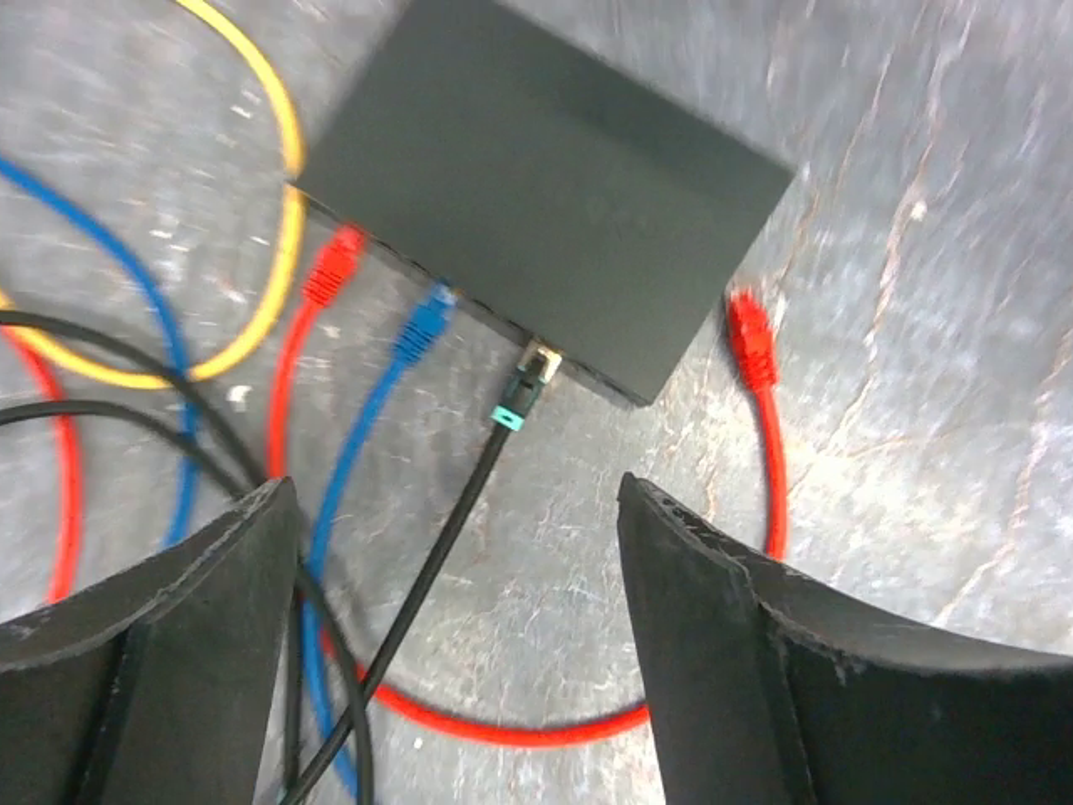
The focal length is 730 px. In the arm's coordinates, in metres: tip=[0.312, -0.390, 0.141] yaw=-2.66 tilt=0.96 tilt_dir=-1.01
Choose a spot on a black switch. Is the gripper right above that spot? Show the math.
Black switch: at (550, 186)
Going straight down, the gripper lands at: (497, 478)
Offset right in the picture: about 0.021 m
Offset up in the picture: about 0.107 m
Picture right, in the arm's axes = (cos(yaw), sin(yaw)) = (cos(-2.66), sin(-2.66)) = (-0.886, -0.463)
Picture up, in the arm's axes = (-sin(yaw), cos(yaw)) = (0.463, -0.886)
Move = offset right * picture right + offset up * picture up = 0.021 * (-0.886, -0.463) + 0.107 * (0.463, -0.886) = (0.031, -0.105) m
Target = tip + move = (0.312, -0.390) + (0.031, -0.105) = (0.343, -0.495) m
Length of the move = sqrt(0.031^2 + (-0.105)^2) = 0.109 m
Lined up (within 0.02 m)? 0.109 >= 0.02, so no
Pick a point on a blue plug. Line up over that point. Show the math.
Blue plug: at (426, 324)
Going straight down, the gripper lands at: (497, 478)
Offset right in the picture: about -0.026 m
Offset up in the picture: about 0.059 m
Picture right, in the arm's axes = (cos(yaw), sin(yaw)) = (cos(-2.66), sin(-2.66)) = (-0.886, -0.463)
Picture up, in the arm's axes = (-sin(yaw), cos(yaw)) = (0.463, -0.886)
Move = offset right * picture right + offset up * picture up = -0.026 * (-0.886, -0.463) + 0.059 * (0.463, -0.886) = (0.050, -0.040) m
Target = tip + move = (0.312, -0.390) + (0.050, -0.040) = (0.362, -0.430) m
Length of the move = sqrt(0.050^2 + (-0.040)^2) = 0.064 m
Lined up to begin with (within 0.02 m)? 0.064 >= 0.02, so no
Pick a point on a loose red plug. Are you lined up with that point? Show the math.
Loose red plug: at (750, 336)
Going straight down, the gripper lands at: (497, 478)
Offset right in the picture: about 0.094 m
Offset up in the picture: about 0.053 m
Picture right, in the arm's axes = (cos(yaw), sin(yaw)) = (cos(-2.66), sin(-2.66)) = (-0.886, -0.463)
Picture up, in the arm's axes = (-sin(yaw), cos(yaw)) = (0.463, -0.886)
Move = offset right * picture right + offset up * picture up = 0.094 * (-0.886, -0.463) + 0.053 * (0.463, -0.886) = (-0.059, -0.090) m
Target = tip + move = (0.312, -0.390) + (-0.059, -0.090) = (0.253, -0.480) m
Length of the move = sqrt((-0.059)^2 + (-0.090)^2) = 0.108 m
Lined up (within 0.02 m)? 0.108 >= 0.02, so no
